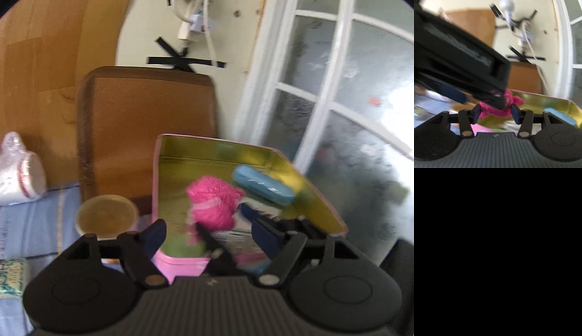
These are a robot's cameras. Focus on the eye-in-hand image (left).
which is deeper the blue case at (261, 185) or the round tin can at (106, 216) Probably the blue case.
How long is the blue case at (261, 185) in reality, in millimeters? It measures roughly 142 mm.
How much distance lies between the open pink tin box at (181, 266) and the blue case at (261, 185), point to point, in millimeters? Looks like 260 mm.
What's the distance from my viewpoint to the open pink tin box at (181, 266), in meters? Around 0.17 m.
